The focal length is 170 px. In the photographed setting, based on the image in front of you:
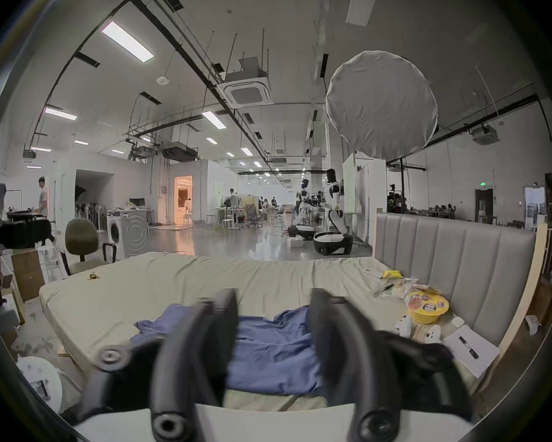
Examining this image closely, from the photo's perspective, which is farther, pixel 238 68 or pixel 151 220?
pixel 151 220

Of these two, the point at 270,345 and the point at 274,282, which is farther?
the point at 274,282

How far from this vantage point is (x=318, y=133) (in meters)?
7.11

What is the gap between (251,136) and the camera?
7475 mm

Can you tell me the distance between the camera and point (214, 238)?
4694 mm

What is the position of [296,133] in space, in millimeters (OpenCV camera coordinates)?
(1044, -4470, 8148)

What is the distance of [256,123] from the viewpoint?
7605 mm

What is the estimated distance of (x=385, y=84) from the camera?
73.4 cm

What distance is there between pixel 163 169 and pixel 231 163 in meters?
3.38

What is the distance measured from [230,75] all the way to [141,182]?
656.5 cm

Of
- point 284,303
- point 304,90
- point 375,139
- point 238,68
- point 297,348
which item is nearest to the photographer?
point 297,348

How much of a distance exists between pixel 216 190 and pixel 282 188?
10.225 ft

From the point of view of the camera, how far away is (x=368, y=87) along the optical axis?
822 mm

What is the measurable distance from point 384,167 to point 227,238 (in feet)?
13.65

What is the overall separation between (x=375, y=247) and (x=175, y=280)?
134.9 cm

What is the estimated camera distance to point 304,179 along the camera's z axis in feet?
14.38

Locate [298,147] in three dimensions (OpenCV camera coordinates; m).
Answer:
(1.130, -3.707, 8.184)

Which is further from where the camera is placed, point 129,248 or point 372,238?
point 372,238

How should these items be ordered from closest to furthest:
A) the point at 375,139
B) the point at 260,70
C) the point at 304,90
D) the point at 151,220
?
1. the point at 375,139
2. the point at 260,70
3. the point at 304,90
4. the point at 151,220

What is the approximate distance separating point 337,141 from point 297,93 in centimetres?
240.0

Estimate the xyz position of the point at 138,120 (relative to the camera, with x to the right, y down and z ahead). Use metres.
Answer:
(-6.384, -4.636, 5.443)

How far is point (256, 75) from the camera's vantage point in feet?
8.33

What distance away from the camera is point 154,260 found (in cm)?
109.8
